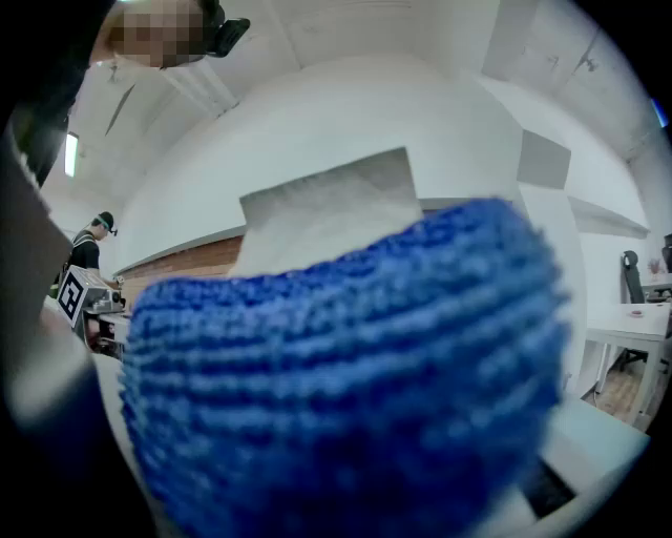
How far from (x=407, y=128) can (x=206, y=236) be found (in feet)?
3.752

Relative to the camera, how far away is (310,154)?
2.005ft

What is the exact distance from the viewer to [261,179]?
25.63 inches

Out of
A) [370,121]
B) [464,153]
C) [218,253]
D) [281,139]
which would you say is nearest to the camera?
[464,153]

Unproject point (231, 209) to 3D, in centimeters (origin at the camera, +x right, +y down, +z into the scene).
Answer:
(-52.3, -28.9, 67.5)

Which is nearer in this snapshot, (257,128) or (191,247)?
(257,128)

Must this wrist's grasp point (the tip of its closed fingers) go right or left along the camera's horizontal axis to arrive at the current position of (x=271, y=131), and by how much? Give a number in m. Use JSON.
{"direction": "left", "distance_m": 0.360}

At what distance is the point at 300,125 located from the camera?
2.151 ft

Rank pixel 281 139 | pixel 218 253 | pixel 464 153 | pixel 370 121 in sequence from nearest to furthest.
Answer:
1. pixel 464 153
2. pixel 370 121
3. pixel 281 139
4. pixel 218 253

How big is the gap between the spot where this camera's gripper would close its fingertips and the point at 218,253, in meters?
1.033

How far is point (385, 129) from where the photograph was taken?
0.548 meters

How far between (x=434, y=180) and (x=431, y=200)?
0.080 meters

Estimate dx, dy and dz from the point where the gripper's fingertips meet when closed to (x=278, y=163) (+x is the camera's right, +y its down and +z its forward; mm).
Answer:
(-267, -545, 535)

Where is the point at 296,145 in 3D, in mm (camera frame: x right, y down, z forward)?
(-195, -588, 638)

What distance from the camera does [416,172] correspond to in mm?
494

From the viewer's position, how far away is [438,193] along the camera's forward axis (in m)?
0.469

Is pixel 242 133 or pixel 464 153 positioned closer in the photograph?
pixel 464 153

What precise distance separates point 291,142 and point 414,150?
1.877 ft

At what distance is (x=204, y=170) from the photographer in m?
0.795

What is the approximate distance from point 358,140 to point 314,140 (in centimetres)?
21.1

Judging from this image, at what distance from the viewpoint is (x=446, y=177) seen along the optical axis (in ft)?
1.533

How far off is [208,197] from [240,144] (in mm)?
375

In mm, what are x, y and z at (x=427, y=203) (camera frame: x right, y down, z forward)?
(330, -235, 508)

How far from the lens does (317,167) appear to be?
59.1 centimetres

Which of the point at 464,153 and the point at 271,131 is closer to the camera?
the point at 464,153

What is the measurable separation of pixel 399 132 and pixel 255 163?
0.702m
